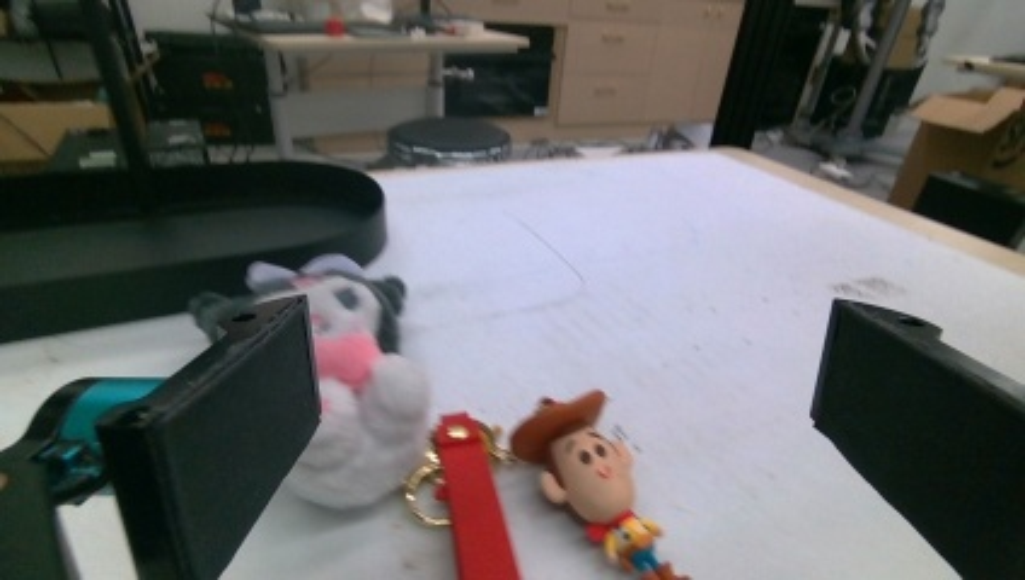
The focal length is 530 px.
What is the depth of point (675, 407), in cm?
24.0
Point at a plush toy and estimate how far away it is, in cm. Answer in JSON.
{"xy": [368, 443], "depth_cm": 16.4}
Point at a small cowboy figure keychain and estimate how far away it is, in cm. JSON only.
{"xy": [586, 462], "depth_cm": 17.9}
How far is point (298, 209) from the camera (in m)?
0.397
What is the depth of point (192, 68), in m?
2.355
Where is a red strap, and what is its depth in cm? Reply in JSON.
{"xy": [460, 448], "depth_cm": 19.3}
